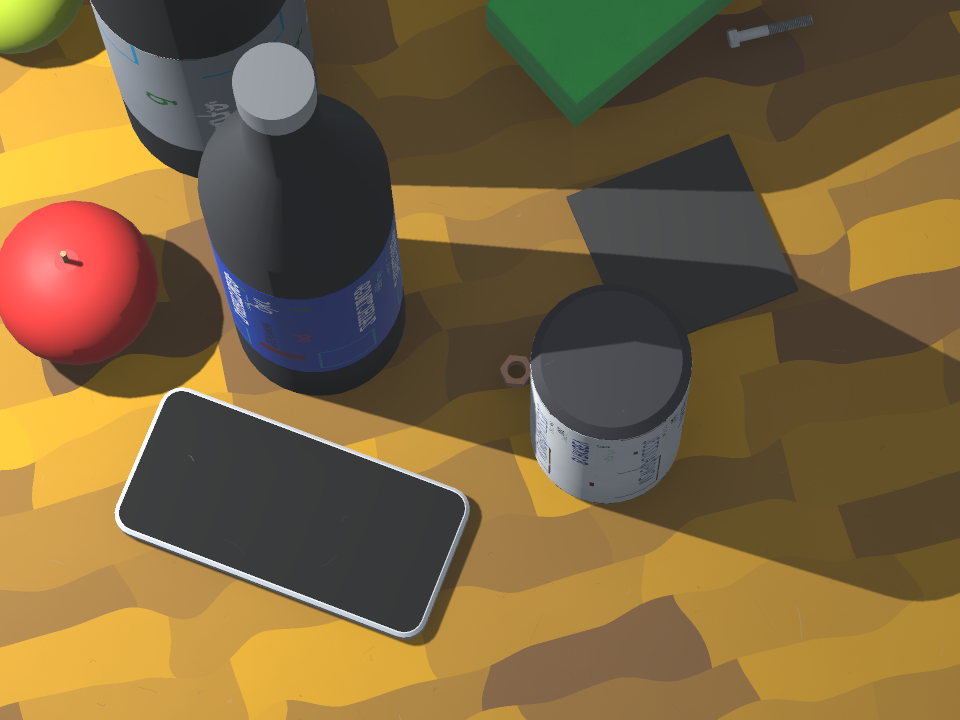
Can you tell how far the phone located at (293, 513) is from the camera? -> It's 1.53 meters away.
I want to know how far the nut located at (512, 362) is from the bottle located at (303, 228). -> Looks like 0.22 meters.
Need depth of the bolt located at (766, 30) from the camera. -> Roughly 1.59 meters from the viewpoint.
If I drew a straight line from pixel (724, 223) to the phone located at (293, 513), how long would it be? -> 0.23 meters
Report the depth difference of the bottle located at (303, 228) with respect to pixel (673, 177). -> -0.22 meters.
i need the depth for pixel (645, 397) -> Pixel (645, 397) sits about 1.42 meters away.
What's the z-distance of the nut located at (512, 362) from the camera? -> I'd estimate 1.55 meters.
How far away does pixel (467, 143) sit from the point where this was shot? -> Roughly 1.58 meters.
